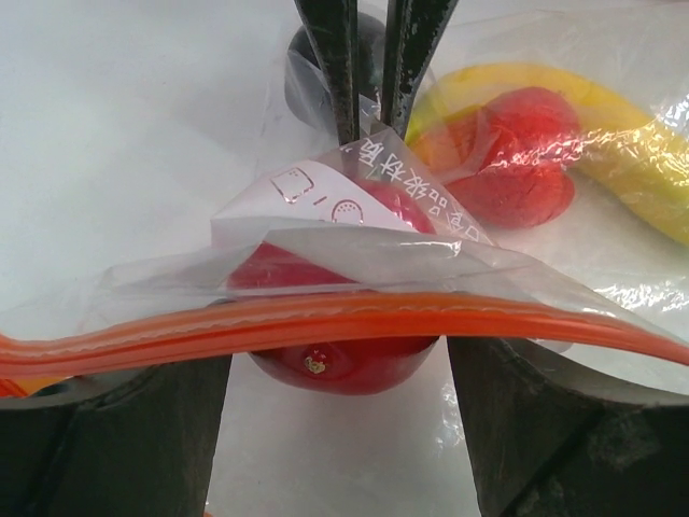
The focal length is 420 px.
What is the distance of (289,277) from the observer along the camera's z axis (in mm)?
110

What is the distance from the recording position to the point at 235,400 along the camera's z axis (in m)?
0.174

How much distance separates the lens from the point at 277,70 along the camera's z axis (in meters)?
0.287

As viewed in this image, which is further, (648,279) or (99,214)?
(99,214)

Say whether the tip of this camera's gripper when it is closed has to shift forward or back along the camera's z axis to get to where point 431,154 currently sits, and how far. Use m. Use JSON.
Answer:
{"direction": "forward", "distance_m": 0.032}

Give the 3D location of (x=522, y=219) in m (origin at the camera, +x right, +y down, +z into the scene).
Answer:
(0.075, -0.017, 0.180)

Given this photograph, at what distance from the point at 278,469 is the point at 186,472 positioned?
6.6 cm

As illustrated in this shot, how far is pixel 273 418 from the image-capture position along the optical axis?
0.551 ft

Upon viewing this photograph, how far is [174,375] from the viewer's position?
9.4 cm

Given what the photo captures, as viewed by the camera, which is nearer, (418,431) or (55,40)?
(418,431)

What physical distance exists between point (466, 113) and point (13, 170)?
28.0cm

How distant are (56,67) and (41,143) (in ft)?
0.289

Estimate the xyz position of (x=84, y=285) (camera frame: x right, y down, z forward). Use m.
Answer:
(-0.134, 0.014, 0.211)

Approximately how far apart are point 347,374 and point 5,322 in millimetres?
197

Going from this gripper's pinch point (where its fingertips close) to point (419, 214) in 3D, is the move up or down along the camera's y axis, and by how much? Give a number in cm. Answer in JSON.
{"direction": "up", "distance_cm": 3.1}

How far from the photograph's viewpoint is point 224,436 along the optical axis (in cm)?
16.7

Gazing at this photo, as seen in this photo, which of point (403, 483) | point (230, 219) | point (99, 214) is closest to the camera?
point (230, 219)

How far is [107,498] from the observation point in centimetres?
7.0

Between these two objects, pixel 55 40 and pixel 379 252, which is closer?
pixel 379 252

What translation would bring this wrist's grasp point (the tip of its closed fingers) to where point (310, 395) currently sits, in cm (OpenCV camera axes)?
(-1.3, 3.7, 2.2)

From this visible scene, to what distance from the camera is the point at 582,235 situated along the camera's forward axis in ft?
0.635

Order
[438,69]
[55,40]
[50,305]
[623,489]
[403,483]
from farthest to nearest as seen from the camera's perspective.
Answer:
[55,40] > [438,69] > [50,305] > [403,483] > [623,489]

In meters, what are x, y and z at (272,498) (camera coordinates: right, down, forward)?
(-0.028, 0.088, 0.153)

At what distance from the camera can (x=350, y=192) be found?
11.8 cm

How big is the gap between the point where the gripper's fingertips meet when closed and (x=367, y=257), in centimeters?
4.4

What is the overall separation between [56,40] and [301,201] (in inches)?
14.37

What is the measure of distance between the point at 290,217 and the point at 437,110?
118mm
